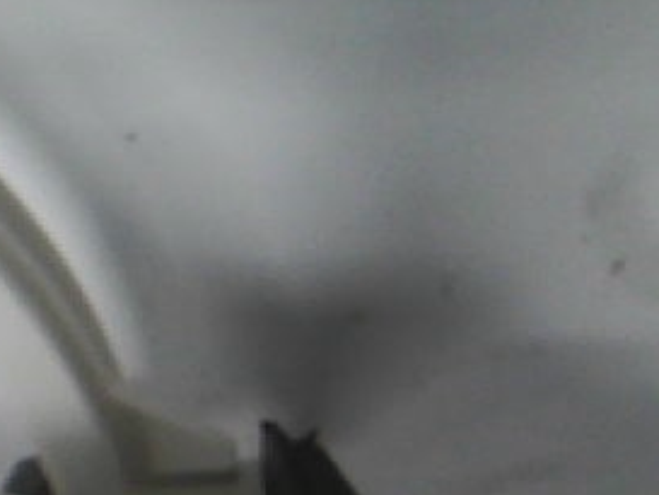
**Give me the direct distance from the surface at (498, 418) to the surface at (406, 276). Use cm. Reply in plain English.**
distance from the surface at (498, 418) to the surface at (406, 276) is roughly 1.9 cm

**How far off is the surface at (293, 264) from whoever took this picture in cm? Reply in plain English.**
Along the camera's viewing axis, the surface at (293, 264) is 13.1 cm out.

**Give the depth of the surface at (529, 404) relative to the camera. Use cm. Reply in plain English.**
The surface at (529, 404) has a depth from the camera of 13.6 cm.

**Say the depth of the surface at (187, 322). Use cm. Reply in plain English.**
The z-distance from the camera to the surface at (187, 322) is 13.2 cm.

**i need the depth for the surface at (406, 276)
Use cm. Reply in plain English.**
Relative to the camera, the surface at (406, 276) sits at a depth of 13.1 cm.

